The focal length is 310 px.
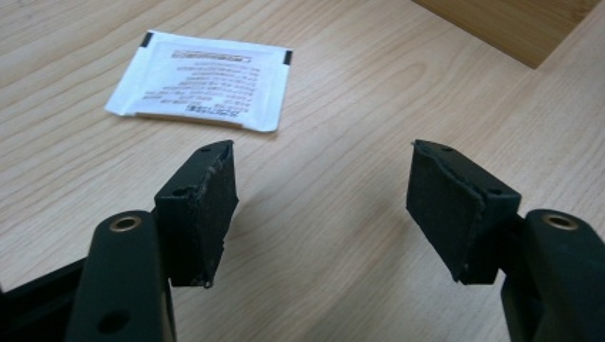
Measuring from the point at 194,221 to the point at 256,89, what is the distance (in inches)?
3.14

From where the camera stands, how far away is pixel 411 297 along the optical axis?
0.097 meters

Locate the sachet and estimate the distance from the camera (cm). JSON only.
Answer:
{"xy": [201, 79], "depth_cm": 13.4}

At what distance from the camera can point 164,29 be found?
0.150 m

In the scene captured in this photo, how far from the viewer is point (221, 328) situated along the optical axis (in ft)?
0.303

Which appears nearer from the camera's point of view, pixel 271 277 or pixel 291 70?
pixel 271 277

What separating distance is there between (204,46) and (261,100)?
1.71 inches

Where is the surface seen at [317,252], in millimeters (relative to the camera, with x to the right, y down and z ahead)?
(5, 27, 103)

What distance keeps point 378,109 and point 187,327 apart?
0.347 ft

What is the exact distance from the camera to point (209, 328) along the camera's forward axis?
92 mm

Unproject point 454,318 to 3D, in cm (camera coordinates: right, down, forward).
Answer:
(4.7, 4.5, 9.4)

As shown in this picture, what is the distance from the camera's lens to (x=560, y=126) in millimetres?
129

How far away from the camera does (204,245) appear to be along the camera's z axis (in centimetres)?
6.9

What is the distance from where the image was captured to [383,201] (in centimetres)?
11.2

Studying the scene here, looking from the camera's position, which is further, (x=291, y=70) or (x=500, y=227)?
(x=291, y=70)

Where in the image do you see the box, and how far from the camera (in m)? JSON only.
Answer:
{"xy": [514, 24], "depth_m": 0.136}

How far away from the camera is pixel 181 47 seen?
0.471ft

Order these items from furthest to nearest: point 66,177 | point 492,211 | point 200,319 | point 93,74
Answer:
point 93,74
point 66,177
point 200,319
point 492,211

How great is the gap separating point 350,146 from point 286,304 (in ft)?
0.204
